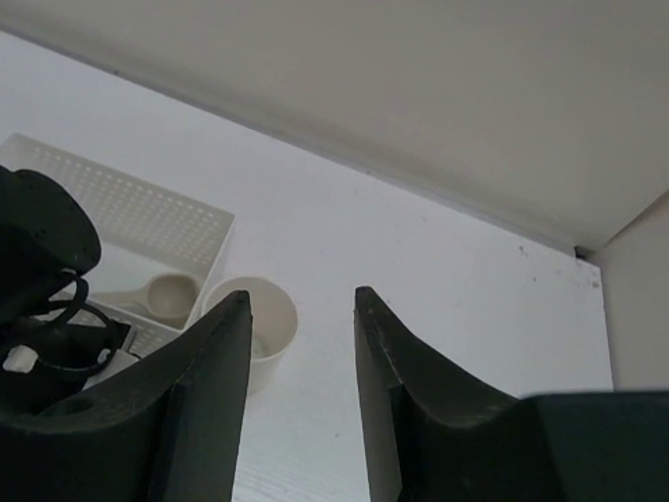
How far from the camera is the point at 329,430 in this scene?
18.85 inches

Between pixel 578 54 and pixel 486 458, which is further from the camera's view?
pixel 578 54

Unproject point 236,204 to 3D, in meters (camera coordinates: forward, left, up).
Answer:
(0.592, 0.106, 0.051)

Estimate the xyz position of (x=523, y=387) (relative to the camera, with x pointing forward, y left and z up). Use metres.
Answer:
(0.564, -0.192, -0.138)

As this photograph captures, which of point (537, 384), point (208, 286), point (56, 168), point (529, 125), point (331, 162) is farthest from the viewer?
point (331, 162)

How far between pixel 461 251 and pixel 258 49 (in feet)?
1.09

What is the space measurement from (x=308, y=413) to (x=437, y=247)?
0.854 feet

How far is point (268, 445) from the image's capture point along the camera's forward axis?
0.46m

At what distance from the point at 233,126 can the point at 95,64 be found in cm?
20.3

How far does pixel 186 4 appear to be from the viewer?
1.939ft

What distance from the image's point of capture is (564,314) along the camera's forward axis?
640mm

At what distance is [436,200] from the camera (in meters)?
0.69

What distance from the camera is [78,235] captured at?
10.20 inches

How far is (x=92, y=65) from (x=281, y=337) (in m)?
0.46

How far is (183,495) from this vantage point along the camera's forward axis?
0.251 feet

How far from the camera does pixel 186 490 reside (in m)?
0.08

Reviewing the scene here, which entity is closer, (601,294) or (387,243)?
(387,243)

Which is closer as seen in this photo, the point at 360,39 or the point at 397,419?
the point at 397,419

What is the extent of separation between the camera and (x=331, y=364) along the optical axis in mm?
515

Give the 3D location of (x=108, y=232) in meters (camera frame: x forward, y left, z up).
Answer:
(0.516, 0.215, 0.018)

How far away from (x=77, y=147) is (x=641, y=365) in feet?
2.10

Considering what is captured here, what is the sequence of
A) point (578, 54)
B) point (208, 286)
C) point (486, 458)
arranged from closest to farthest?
point (486, 458), point (208, 286), point (578, 54)

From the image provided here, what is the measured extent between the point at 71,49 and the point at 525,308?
63.6 cm
